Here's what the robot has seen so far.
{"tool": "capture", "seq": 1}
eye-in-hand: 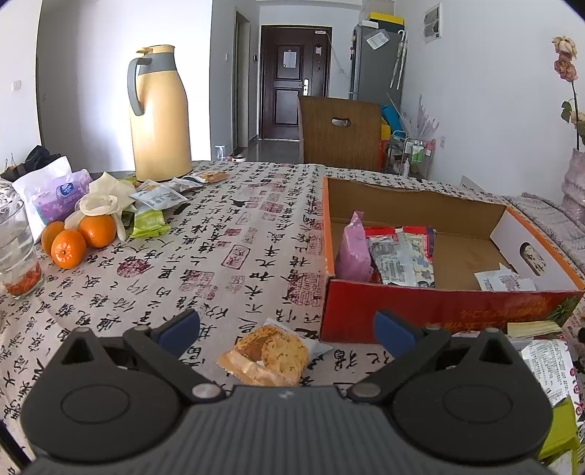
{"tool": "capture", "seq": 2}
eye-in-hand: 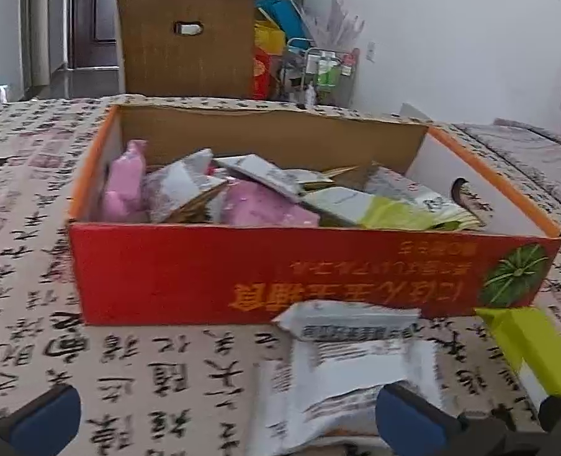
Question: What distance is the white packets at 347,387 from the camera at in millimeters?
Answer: 186

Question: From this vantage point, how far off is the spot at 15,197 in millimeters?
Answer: 364

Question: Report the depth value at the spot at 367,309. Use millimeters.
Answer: 215

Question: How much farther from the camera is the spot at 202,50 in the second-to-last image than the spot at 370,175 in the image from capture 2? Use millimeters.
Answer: 1595

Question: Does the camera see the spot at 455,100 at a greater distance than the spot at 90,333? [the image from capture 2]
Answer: Yes.

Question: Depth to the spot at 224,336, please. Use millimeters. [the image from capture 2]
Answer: 257

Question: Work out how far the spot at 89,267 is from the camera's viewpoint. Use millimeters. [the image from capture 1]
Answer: 281

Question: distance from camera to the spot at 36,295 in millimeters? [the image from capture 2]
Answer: 260

